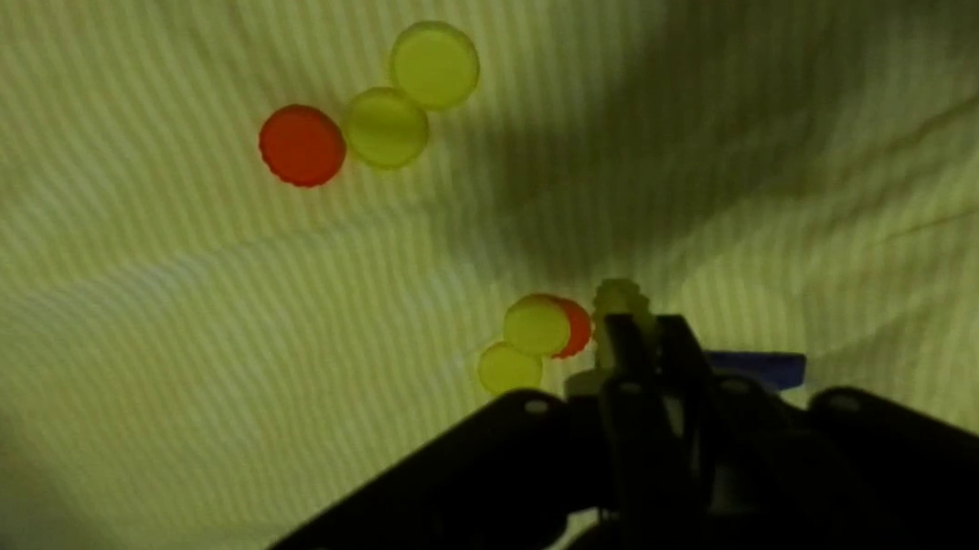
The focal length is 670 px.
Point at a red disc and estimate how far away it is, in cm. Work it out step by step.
Pixel: (302, 144)
Edge pixels: (273, 114), (330, 178)
Apparent size = √((330 − 273)² + (178 − 114)²) = 86 px
Physical size ≈ 3.2 cm
Distance = focal length × physical size ÷ apparent size = 670 × 3.2 ÷ 86 = 24.9 cm
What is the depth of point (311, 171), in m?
0.272
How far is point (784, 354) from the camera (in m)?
0.317
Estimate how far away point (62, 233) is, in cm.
29.1
